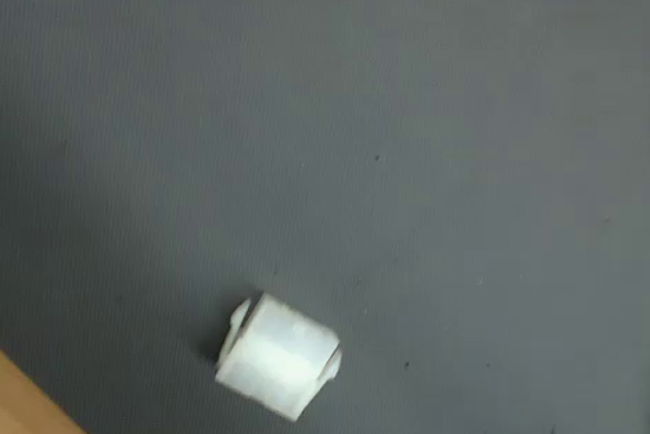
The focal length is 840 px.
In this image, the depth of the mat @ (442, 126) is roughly 8.6 inches.
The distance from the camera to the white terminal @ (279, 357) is 8.6 inches.
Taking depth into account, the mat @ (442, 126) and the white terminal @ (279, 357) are 2.9 inches apart.
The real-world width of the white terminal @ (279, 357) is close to 1.2 inches.
